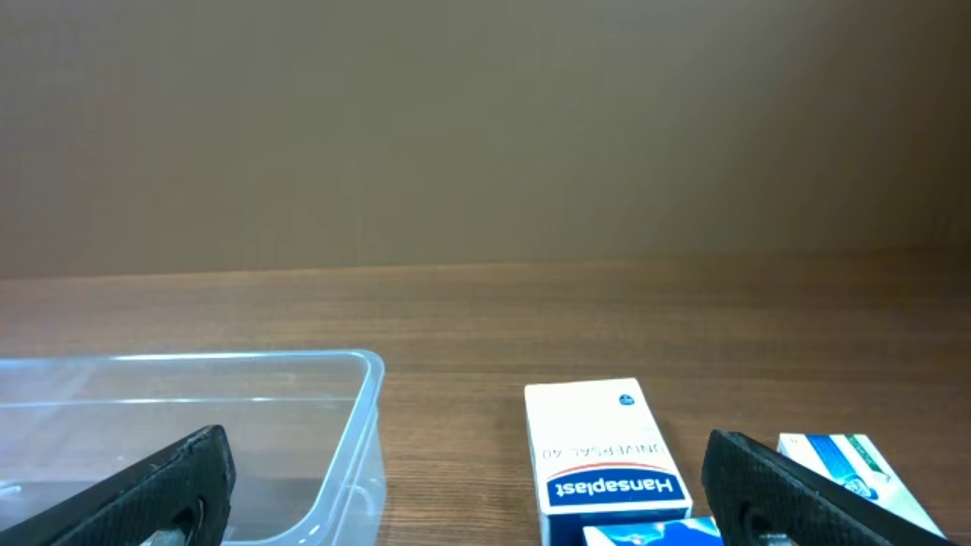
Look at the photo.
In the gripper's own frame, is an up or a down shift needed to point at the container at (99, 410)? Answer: down
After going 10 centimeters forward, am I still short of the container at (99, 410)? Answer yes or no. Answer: yes
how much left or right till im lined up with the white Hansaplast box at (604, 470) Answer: right: 7.0 centimeters
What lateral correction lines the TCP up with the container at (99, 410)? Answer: left: 25.1 centimeters
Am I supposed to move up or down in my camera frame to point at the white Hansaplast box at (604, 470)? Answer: down
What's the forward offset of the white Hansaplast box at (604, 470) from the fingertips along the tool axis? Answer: 13.6 centimeters
